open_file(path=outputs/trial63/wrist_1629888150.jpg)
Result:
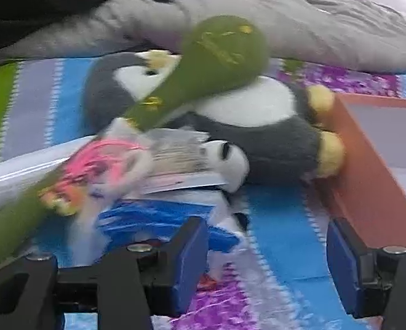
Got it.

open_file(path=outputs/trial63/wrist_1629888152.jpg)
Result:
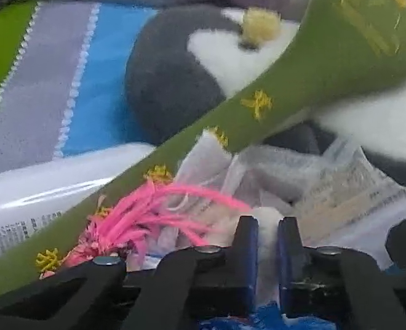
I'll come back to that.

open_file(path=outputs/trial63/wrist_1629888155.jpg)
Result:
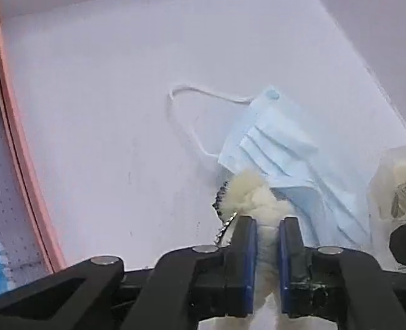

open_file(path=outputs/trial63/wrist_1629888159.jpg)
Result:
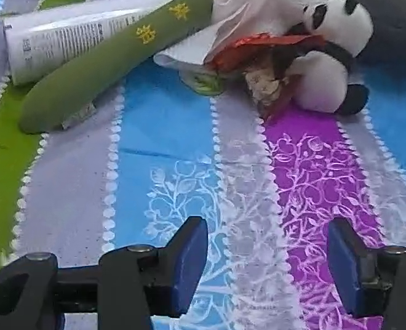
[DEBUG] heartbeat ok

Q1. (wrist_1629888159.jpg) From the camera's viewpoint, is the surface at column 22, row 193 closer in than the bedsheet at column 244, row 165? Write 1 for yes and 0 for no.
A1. 1

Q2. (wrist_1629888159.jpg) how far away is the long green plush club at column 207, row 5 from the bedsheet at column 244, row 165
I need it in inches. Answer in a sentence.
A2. The real-world distance between the bedsheet at column 244, row 165 and the long green plush club at column 207, row 5 is approximately 5.5 in.

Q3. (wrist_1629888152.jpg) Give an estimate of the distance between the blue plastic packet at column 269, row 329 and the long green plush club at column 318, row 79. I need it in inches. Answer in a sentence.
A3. A straight line from the blue plastic packet at column 269, row 329 to the long green plush club at column 318, row 79 would be 6.6 in long.

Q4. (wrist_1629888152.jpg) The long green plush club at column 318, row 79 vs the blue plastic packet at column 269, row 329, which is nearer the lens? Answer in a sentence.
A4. Measured from the camera, the closer of the long green plush club at column 318, row 79 and the blue plastic packet at column 269, row 329 is the blue plastic packet.

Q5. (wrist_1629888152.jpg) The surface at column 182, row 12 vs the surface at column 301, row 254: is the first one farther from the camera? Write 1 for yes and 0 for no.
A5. 1

